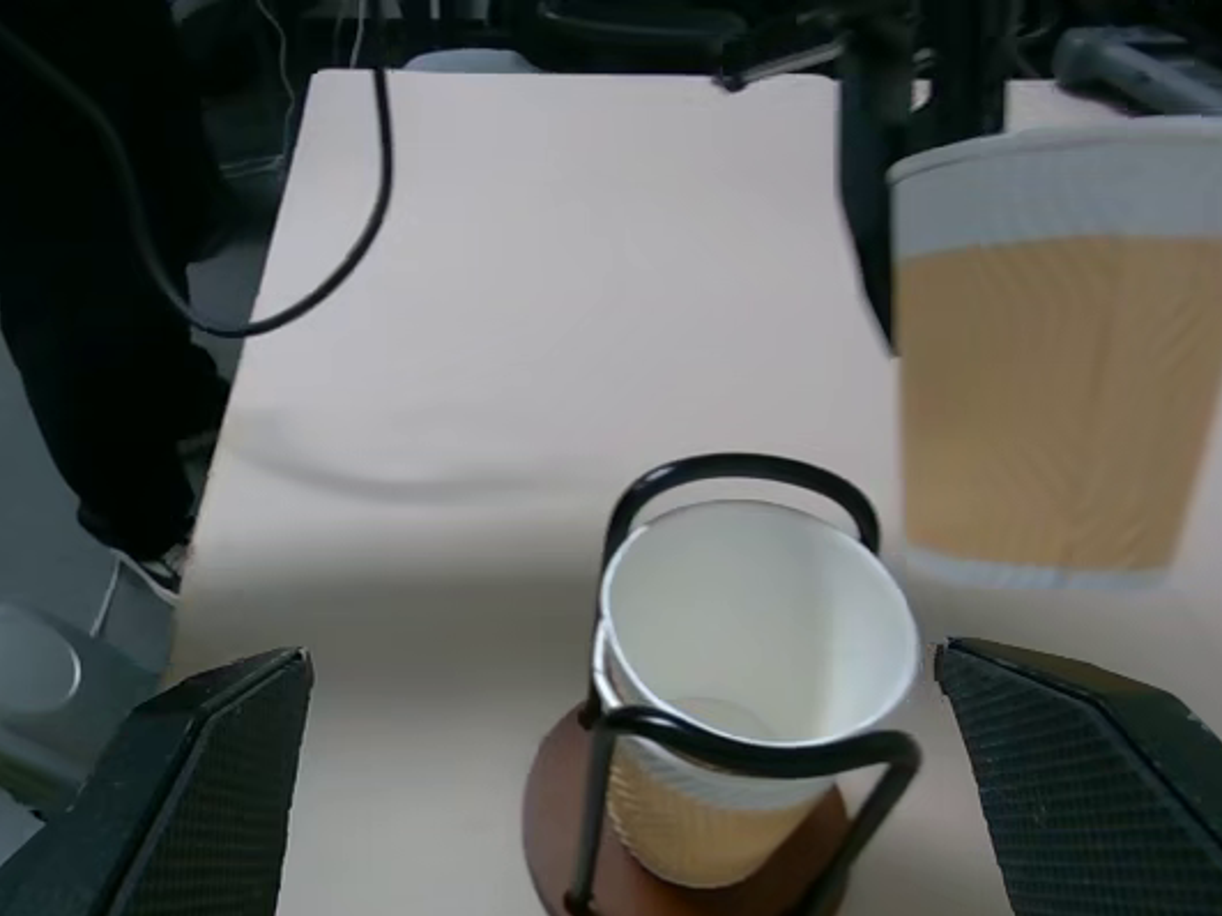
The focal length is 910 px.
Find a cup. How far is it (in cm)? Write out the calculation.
Position in the image: (1078, 263)
Edge pixels: (1082, 130), (1082, 583)
Size in the image = 583 − 130 = 453 px
Actual size ≈ 9.2 cm
Depth = focal length × actual size / size in the image = 910 × 9.2 / 453 = 18.5 cm
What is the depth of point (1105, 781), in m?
0.074
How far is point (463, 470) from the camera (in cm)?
41.6
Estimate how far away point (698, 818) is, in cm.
22.6
